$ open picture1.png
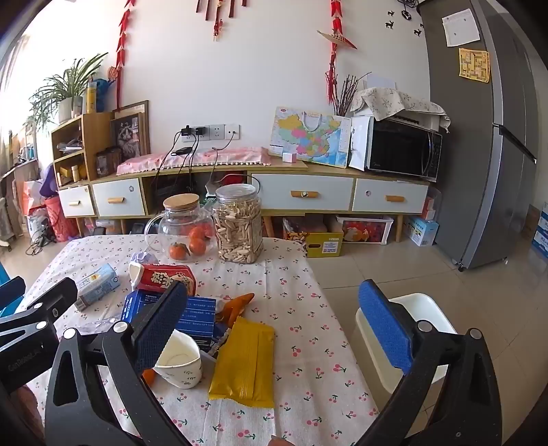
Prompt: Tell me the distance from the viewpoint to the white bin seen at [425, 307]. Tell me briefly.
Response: Maybe 38.4 cm.

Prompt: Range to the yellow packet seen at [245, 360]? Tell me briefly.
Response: About 21.8 cm from the camera.

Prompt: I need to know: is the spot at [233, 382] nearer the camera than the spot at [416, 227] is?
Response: Yes.

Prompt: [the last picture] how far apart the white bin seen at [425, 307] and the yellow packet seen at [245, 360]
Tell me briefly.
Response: Looks like 43.5 cm.

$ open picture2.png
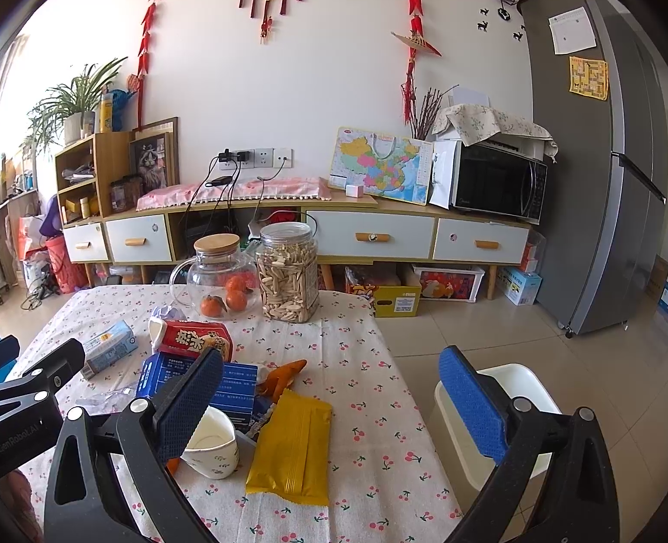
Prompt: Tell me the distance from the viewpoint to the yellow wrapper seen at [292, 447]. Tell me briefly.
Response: I'd say 21.2 cm.

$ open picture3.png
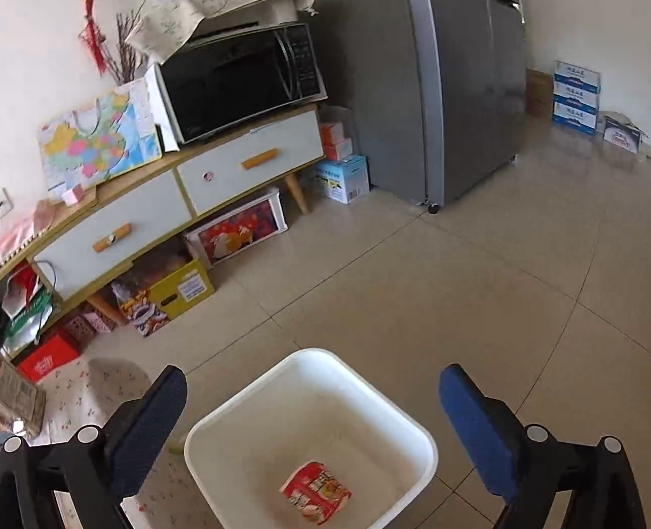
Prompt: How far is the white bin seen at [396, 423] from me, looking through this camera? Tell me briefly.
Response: The camera is 29.9 cm from the white bin seen at [396, 423].

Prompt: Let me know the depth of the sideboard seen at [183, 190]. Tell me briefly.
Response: I'd estimate 79.2 cm.

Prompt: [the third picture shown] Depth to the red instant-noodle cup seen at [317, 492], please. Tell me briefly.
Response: Maybe 39.9 cm.

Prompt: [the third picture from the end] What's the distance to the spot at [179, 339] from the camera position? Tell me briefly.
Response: Its depth is about 19.5 cm.

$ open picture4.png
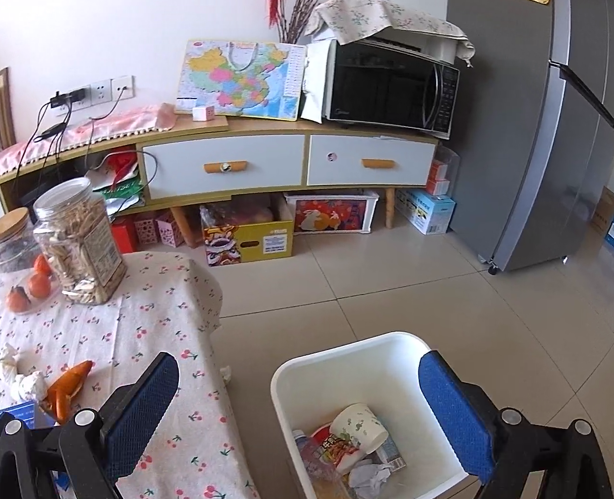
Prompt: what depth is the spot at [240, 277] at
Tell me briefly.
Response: 86.0 cm or so.

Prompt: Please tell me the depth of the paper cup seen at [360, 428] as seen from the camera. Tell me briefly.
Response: Estimated at 41.7 cm.

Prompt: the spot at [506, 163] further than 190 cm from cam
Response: No.

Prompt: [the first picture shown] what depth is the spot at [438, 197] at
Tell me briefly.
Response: Maybe 99.6 cm.

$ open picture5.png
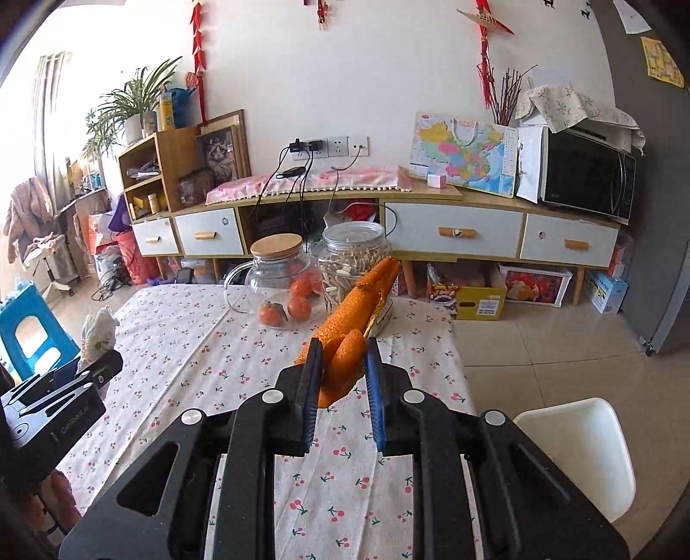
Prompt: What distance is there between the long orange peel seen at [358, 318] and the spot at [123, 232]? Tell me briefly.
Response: ~177.9 cm

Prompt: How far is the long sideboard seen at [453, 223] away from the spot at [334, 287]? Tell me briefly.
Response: That's roughly 59.1 cm.

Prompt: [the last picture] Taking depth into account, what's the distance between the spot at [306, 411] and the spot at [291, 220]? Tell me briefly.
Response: Estimated: 96.1 cm.

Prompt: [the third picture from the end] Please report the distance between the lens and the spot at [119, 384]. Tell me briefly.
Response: 39.9 cm from the camera.

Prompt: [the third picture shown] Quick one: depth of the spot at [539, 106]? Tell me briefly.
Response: The camera is 190.0 cm from the spot at [539, 106].

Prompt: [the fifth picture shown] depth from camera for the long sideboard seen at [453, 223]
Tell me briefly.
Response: Around 79.2 cm.

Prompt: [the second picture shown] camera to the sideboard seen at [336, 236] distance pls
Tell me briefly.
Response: I'd estimate 94.3 cm.

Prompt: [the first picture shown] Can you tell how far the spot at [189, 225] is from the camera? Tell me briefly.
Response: About 42.3 cm from the camera.

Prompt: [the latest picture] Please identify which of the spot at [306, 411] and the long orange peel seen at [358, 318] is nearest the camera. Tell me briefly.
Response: The spot at [306, 411] is the nearer one.

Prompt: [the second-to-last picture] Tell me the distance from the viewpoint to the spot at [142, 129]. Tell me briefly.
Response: Roughly 69.1 cm.

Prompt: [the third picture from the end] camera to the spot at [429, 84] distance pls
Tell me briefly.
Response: 74.7 cm from the camera.

